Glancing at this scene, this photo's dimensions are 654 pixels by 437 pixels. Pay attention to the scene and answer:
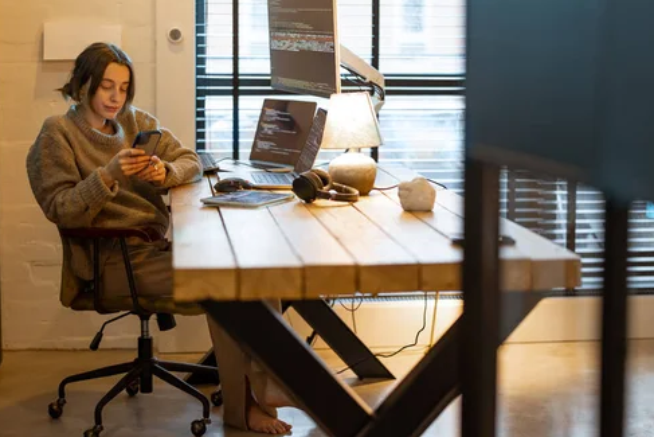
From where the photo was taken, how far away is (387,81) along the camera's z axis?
4827mm

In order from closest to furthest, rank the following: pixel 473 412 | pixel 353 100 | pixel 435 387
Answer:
pixel 473 412 < pixel 435 387 < pixel 353 100

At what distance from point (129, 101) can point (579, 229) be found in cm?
322

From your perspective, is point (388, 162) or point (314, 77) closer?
point (314, 77)

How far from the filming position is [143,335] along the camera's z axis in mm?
3833

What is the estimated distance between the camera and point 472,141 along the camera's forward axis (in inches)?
37.6

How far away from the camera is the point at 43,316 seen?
15.3 feet

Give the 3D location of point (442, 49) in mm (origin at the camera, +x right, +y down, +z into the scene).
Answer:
(492, -721, 4843)

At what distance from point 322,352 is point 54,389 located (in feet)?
3.63

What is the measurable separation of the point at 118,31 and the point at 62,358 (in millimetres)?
1327

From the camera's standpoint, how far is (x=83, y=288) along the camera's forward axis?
363 centimetres

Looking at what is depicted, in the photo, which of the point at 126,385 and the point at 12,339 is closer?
the point at 126,385

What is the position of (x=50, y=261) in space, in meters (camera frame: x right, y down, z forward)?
(-1.13, 0.18, 4.62)

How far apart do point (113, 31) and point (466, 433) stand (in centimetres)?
378

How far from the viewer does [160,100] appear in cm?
459

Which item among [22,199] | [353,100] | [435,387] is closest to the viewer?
[435,387]

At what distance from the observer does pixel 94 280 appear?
3560 millimetres

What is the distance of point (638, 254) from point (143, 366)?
3.20m

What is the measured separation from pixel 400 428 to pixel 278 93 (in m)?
2.55

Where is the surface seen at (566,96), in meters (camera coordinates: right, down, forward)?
(0.16, -0.08, 0.77)

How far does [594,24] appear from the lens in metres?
0.73

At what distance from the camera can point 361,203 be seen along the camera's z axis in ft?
10.8

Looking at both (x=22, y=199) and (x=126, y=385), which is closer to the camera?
(x=126, y=385)
